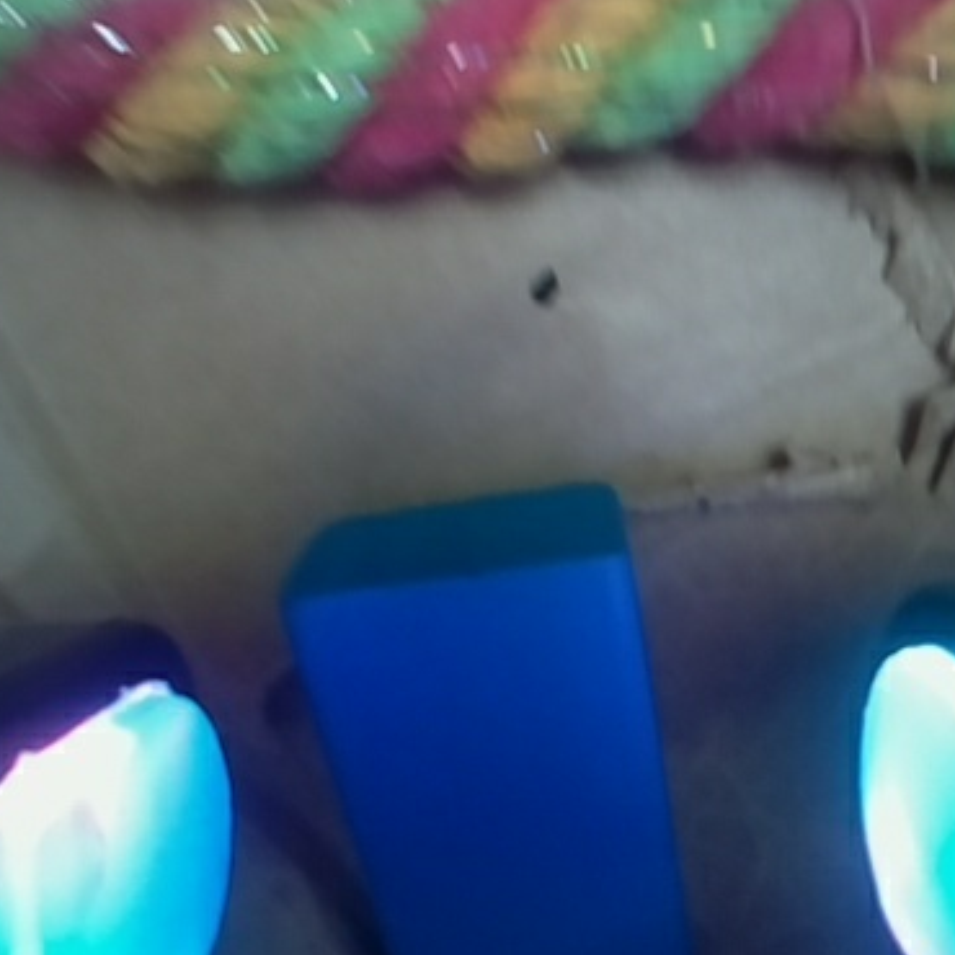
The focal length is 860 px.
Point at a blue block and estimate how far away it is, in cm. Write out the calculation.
Location: (468, 633)
Endpoints: (336, 777), (657, 727)
Apparent span = √((657 - 336)² + (777 - 727)²) = 325 px
True span ≈ 2.8 cm
Distance = focal length · true span / apparent span = 860 · 2.8 / 325 = 7.4 cm
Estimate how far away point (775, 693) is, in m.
0.088
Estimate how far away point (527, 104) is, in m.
0.067
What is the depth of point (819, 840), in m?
0.090
